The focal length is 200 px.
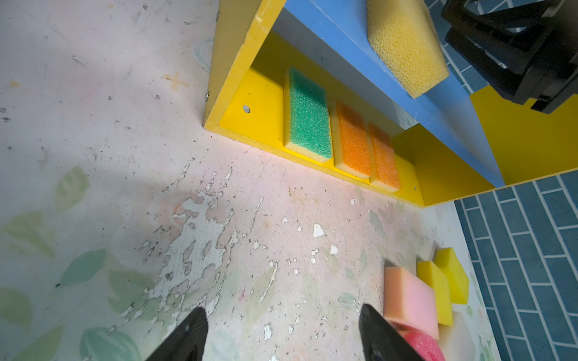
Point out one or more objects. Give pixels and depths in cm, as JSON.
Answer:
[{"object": "green sponge", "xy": [308, 115], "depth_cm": 27.3}]

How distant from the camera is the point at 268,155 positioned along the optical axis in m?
0.260

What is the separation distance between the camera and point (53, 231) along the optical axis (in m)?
0.135

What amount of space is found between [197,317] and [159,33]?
0.270 m

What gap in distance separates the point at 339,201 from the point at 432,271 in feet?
0.755

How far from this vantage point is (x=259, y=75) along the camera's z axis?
0.888 feet

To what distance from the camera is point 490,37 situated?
148 millimetres

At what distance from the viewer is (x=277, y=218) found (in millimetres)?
241

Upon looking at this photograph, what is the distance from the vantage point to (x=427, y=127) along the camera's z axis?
0.713 ft

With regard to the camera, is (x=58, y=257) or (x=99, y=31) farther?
(x=99, y=31)

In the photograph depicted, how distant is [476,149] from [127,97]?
0.458 meters

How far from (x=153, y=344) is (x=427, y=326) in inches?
14.27

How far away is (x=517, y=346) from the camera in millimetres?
544

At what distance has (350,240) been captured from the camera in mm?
306

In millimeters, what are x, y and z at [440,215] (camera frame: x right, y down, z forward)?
(436, 47, 556)

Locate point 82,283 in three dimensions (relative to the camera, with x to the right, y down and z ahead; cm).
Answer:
(-13.5, 5.4, 13.7)

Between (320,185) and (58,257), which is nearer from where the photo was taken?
(58,257)

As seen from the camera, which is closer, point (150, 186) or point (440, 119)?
point (150, 186)
